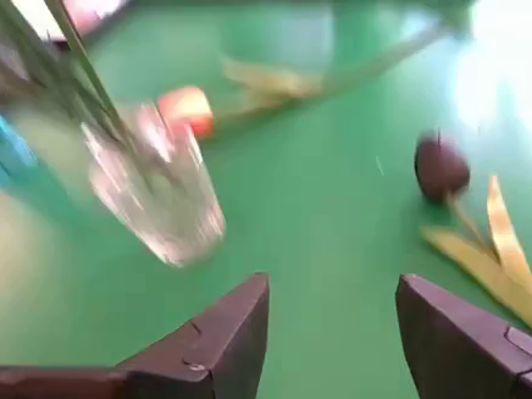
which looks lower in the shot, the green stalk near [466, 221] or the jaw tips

the jaw tips

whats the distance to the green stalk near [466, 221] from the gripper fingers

20.3 centimeters

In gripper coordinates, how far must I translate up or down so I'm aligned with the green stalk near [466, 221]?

3.7 centimeters down

